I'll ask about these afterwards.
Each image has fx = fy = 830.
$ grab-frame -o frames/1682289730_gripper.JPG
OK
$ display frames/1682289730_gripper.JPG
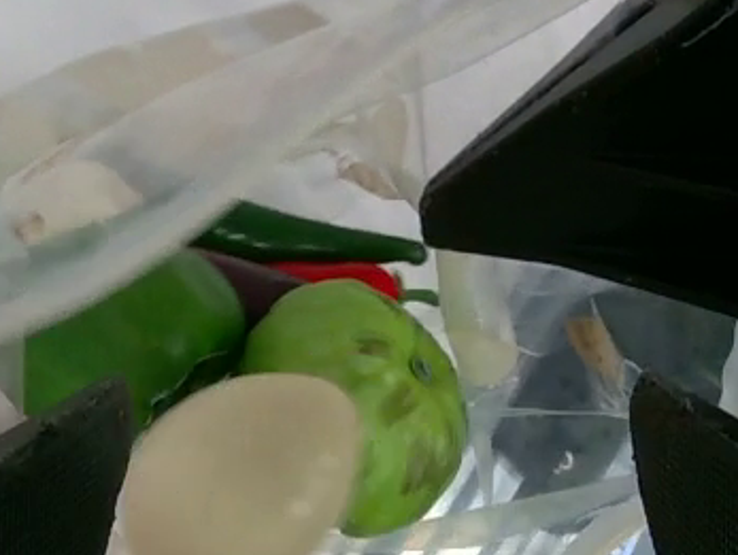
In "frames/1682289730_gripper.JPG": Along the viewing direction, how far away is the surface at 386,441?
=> 22.1 centimeters.
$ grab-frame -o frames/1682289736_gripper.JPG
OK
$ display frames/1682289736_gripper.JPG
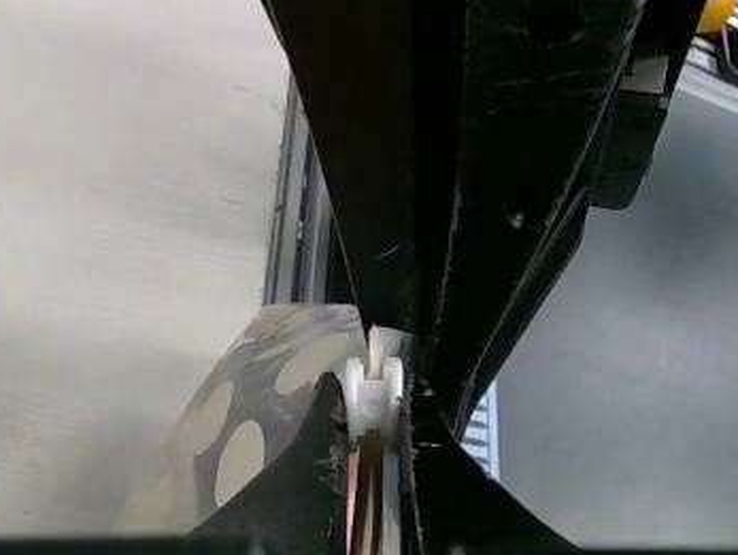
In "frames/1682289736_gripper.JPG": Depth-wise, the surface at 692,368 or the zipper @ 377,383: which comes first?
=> The zipper @ 377,383.
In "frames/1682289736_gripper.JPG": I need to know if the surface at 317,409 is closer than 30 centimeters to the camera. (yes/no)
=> Yes.
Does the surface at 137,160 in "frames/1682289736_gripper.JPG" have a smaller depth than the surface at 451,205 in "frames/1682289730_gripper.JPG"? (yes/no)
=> No.
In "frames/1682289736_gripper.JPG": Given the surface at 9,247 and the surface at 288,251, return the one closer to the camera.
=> The surface at 9,247.
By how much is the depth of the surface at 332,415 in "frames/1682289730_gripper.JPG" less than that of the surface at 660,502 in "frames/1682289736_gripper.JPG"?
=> 33.6 centimeters.
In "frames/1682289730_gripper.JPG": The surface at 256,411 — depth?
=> 21.0 centimeters.
